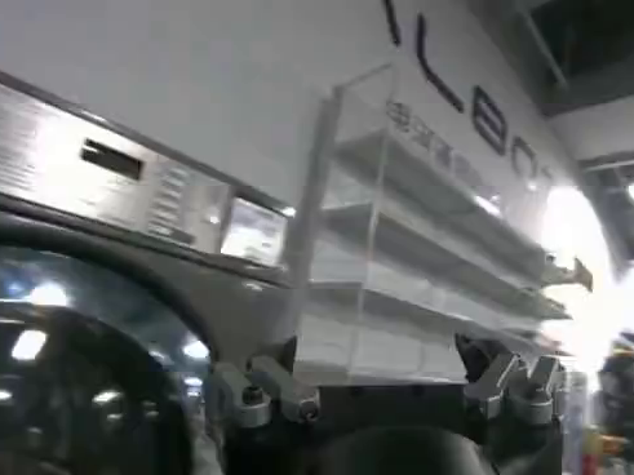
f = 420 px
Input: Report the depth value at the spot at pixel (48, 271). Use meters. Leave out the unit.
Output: 0.46
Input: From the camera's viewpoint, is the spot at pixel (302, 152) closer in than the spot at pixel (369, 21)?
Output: Yep.
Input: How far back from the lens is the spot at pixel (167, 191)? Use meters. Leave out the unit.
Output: 0.53
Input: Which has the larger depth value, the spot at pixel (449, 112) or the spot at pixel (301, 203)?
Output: spot at pixel (449, 112)
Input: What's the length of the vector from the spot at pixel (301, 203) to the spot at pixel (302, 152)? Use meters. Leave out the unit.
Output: 0.20
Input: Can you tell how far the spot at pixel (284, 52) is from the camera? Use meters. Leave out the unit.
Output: 1.63
